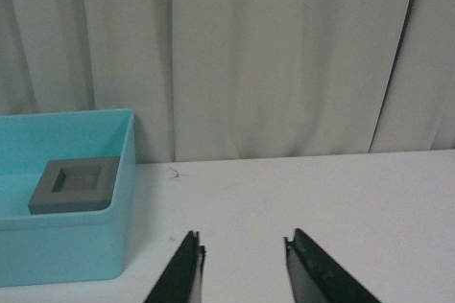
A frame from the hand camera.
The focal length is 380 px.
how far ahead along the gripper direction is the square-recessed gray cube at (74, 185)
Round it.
Around 29 cm to go.
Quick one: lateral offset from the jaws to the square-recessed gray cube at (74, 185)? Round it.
Maybe 15 cm left.
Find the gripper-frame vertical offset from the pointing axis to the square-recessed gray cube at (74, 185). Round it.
Go 19 cm down.
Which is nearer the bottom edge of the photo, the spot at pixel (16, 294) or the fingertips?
The spot at pixel (16, 294) is closer to the bottom edge than the fingertips.
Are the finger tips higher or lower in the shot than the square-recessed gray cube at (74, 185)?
In the shot, the finger tips appear lower than the square-recessed gray cube at (74, 185).
